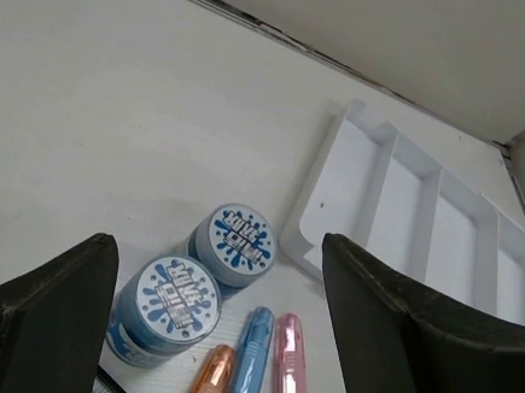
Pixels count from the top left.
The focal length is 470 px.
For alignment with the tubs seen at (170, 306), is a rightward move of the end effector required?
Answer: no
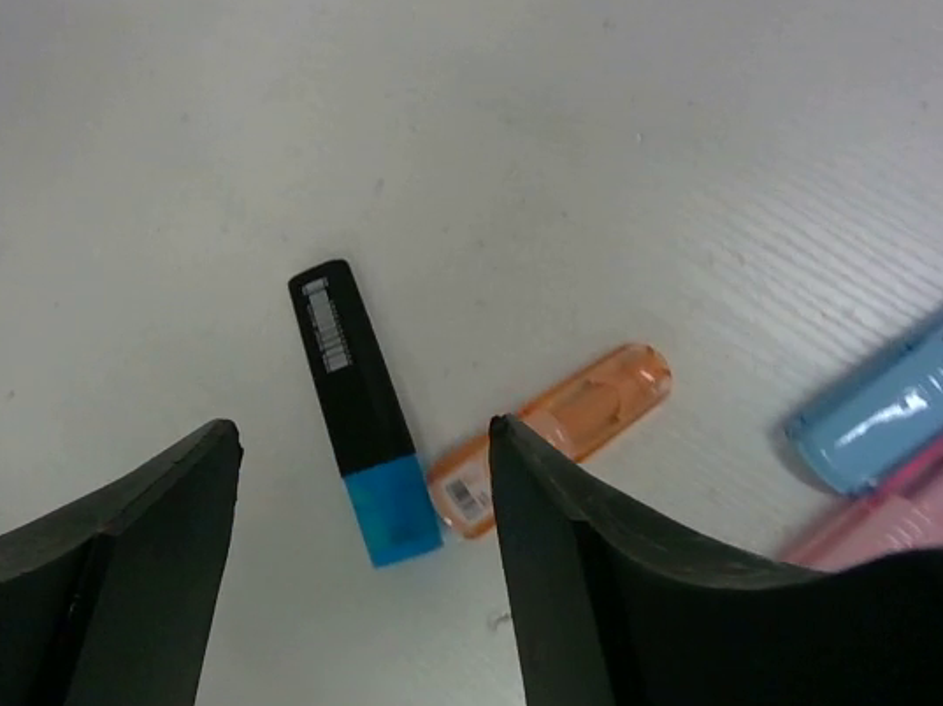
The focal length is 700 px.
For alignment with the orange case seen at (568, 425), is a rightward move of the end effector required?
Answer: yes
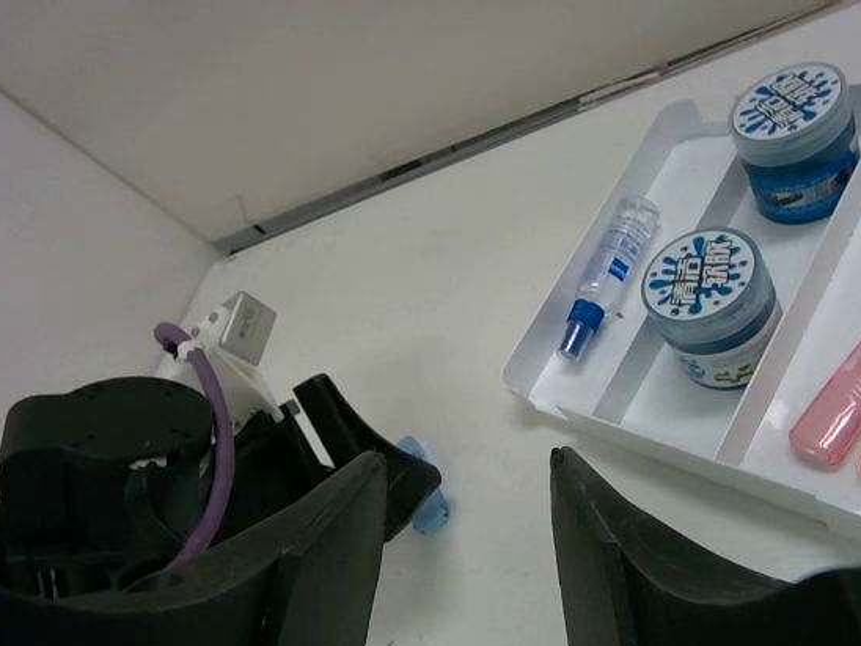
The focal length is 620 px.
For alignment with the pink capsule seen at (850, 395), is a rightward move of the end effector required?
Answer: yes
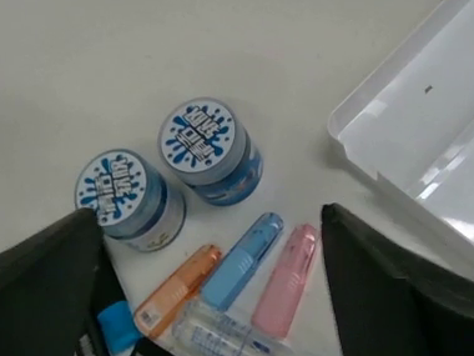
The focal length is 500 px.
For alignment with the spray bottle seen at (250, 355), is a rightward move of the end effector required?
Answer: yes
